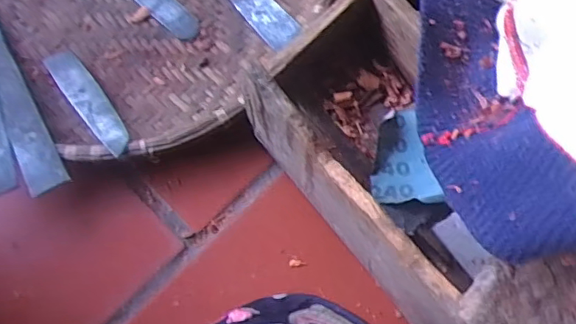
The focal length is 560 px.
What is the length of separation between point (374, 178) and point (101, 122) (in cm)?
18.9

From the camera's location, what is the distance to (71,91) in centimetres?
39.1

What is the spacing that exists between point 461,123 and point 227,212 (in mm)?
184

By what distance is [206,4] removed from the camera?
0.422 metres

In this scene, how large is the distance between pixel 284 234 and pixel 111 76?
0.170 meters

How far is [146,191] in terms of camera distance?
15.05 inches

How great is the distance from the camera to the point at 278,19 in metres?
0.405

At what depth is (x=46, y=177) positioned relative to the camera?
0.354 metres

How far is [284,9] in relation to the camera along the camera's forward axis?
0.409 m

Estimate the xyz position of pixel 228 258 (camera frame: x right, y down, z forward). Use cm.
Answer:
(-4.0, 6.5, 37.4)

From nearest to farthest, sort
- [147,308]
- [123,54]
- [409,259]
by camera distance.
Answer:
[409,259], [147,308], [123,54]

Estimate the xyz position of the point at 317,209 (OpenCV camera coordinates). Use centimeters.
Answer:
(1.9, 3.2, 37.3)

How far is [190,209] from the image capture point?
38.7cm

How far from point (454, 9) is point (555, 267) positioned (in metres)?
0.139

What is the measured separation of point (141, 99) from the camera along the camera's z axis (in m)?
0.400

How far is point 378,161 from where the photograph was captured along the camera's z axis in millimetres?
327

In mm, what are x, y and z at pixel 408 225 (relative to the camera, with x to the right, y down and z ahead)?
(68, 36, 314)

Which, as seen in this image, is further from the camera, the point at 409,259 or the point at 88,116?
the point at 88,116

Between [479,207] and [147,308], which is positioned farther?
[147,308]

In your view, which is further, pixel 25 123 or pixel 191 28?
pixel 191 28

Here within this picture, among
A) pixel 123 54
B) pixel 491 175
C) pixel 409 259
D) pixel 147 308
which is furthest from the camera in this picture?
pixel 123 54

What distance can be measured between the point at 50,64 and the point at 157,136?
0.106m

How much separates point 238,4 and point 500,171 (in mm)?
264
